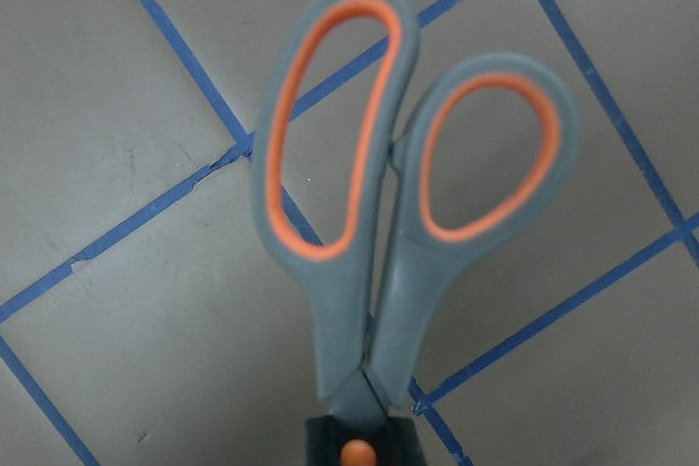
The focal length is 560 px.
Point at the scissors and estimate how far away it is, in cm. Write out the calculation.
Pixel: (364, 368)
Opposite edges: (261, 113), (470, 265)
Span in pixels = √((470 − 261)² + (265 − 113)²) = 258 px
True span ≈ 6.9 cm
Distance = focal length × true span ÷ span in pixels = 560 × 6.9 ÷ 258 = 15.0 cm
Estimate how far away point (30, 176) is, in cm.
40.9
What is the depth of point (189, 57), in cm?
40.3
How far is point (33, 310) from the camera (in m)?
0.419
